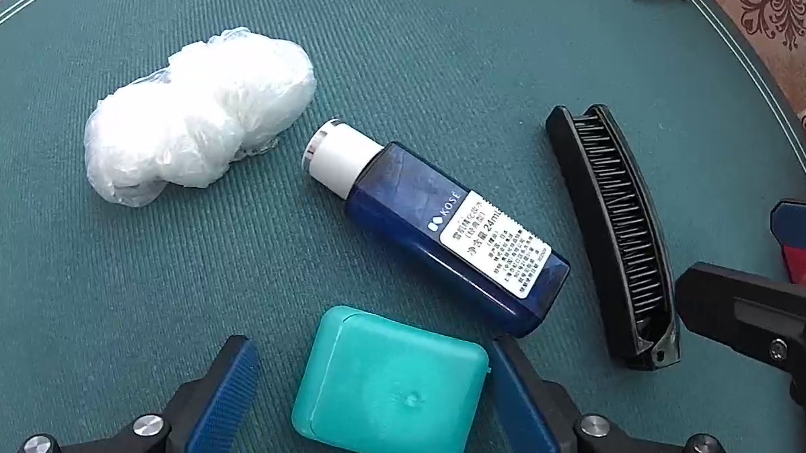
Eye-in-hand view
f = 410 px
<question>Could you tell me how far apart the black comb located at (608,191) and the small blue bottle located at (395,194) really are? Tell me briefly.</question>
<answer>approx 0.080 metres</answer>
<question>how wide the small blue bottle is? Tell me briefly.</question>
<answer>Somewhere near 0.026 metres.</answer>
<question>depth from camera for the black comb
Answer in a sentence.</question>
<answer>It's roughly 0.130 metres from the lens.</answer>
